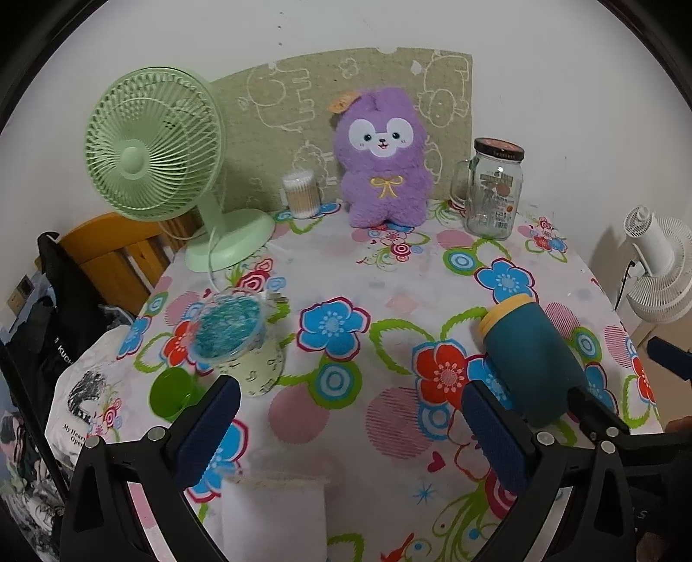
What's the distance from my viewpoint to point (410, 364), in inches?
9.2 in.

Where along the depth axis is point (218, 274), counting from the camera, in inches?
Estimated at 14.6 in.

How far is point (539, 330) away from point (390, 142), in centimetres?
Estimated: 29.9 cm.

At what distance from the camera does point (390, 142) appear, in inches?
That's 12.6 in.

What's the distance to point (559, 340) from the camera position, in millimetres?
I'd say 169 mm.

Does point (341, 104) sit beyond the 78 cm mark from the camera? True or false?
False.

